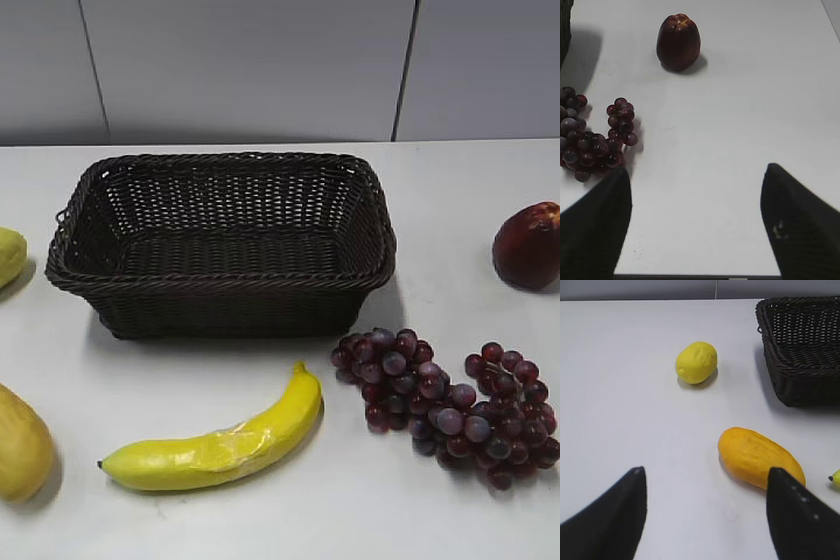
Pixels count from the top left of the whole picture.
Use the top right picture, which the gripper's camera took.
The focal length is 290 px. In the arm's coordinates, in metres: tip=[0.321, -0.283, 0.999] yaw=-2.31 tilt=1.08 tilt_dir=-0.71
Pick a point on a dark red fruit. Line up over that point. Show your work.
Dark red fruit: at (679, 42)
Spot straight below the gripper: (707, 277)
Gap right in the picture ≈ -0.028 m
Gap up in the picture ≈ 0.289 m
Picture right, in the arm's axes = (cos(yaw), sin(yaw)) = (cos(-2.31), sin(-2.31)) = (-0.674, -0.739)
Picture up, in the arm's axes = (-sin(yaw), cos(yaw)) = (0.739, -0.674)
Move = gap right · picture right + gap up · picture up = -0.028 · (-0.674, -0.739) + 0.289 · (0.739, -0.674) = (0.232, -0.174) m
New position = tip + move = (0.321, -0.283) + (0.232, -0.174) = (0.553, -0.457) m
Length of the move = √(0.232² + (-0.174)²) = 0.290 m
Lined up already (within 0.02 m)? 0.290 ≥ 0.02, so no
